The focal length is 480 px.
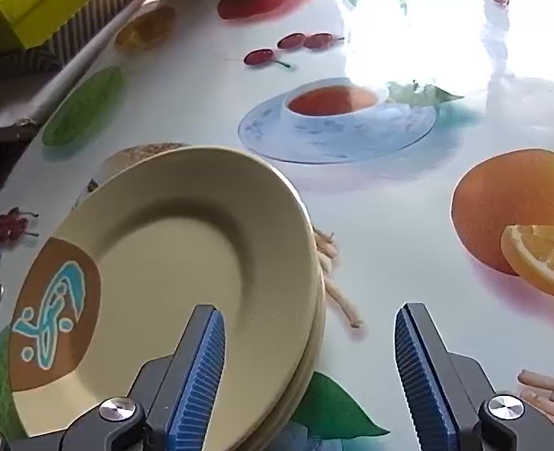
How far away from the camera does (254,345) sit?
15.5 centimetres

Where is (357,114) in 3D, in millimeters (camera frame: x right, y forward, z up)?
(42, 242, 58)

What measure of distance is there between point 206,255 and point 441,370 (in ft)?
0.391

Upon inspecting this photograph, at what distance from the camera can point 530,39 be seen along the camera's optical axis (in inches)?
9.09

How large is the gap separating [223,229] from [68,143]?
209 millimetres

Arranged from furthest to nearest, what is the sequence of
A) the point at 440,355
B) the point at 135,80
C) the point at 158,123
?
the point at 135,80 > the point at 158,123 > the point at 440,355

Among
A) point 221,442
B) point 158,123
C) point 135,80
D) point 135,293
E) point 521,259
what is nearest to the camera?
point 221,442

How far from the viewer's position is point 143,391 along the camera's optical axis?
0.290 feet

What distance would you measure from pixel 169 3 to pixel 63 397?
0.392m

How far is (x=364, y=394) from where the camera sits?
15.9cm

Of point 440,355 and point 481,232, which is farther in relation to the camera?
point 481,232

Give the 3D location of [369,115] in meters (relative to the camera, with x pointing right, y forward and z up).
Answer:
(0.048, 0.239, 0.057)

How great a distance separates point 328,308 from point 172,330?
61 millimetres

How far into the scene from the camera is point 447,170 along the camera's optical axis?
0.658ft

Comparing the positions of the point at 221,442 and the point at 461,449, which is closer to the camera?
the point at 461,449

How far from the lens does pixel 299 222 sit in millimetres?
166

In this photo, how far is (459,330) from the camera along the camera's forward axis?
15.9 cm

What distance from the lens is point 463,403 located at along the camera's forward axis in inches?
3.08

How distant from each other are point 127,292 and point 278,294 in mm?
75

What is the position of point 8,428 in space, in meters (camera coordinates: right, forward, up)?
(-0.140, 0.202, -0.106)

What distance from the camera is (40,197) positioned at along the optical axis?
30.7 centimetres

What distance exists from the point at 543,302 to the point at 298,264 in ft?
0.296

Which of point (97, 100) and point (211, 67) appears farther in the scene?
point (97, 100)
